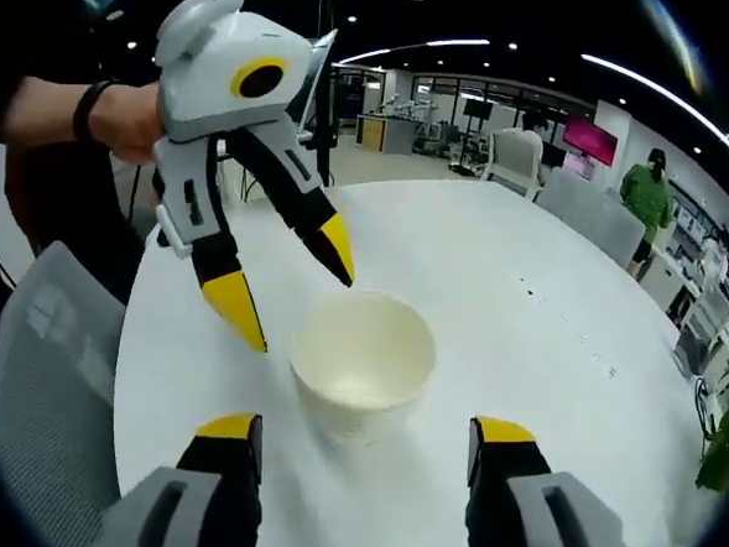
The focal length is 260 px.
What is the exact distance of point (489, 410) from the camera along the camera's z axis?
21.1 cm

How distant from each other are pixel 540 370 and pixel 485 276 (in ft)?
0.60

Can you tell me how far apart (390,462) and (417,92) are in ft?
21.99

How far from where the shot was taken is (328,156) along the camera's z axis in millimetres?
667

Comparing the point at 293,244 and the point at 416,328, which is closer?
the point at 416,328

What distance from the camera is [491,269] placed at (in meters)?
0.41

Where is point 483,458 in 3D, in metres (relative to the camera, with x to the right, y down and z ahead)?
(0.042, 0.063, 0.066)

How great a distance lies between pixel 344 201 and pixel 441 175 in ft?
11.80

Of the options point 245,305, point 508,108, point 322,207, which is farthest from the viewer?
point 508,108

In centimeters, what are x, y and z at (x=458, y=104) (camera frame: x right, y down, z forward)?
(196.0, -359.9, 439.3)

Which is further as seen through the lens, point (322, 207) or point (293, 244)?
point (293, 244)

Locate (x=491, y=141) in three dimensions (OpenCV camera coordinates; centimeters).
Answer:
(106.1, -112.7, 180.0)

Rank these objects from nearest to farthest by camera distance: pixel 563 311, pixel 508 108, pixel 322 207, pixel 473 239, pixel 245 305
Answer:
pixel 245 305 → pixel 322 207 → pixel 563 311 → pixel 473 239 → pixel 508 108

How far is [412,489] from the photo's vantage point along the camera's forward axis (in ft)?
0.50

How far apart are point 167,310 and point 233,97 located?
0.30m

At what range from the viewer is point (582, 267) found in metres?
0.48

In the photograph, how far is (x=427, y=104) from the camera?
459.1cm

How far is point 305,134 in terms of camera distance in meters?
0.47

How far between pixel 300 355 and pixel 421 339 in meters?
0.07

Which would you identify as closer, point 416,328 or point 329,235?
point 416,328

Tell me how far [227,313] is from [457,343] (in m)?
0.25

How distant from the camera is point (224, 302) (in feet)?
0.39

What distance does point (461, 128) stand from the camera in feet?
14.78
